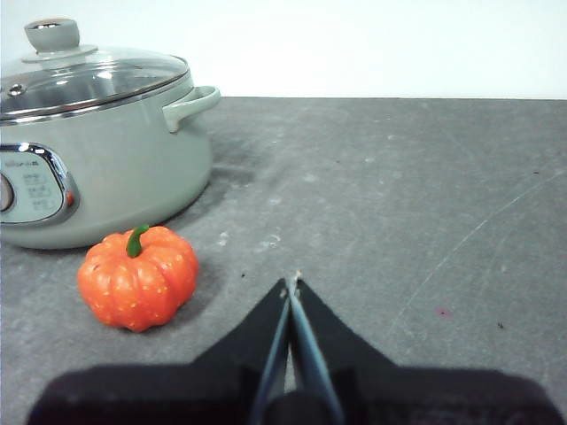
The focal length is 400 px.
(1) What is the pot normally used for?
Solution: It is normally used for cooking food.
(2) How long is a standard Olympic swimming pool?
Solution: A standard Olympic swimming pool is 50 meters long.
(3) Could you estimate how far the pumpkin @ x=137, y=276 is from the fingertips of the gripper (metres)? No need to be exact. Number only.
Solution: 0.17
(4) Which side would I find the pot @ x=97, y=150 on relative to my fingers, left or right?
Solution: left
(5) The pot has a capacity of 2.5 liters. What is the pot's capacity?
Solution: The pot's capacity is 2.5 liters.
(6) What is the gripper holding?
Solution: Nothing
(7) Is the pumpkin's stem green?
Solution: Yes, the pumpkin's stem is green.
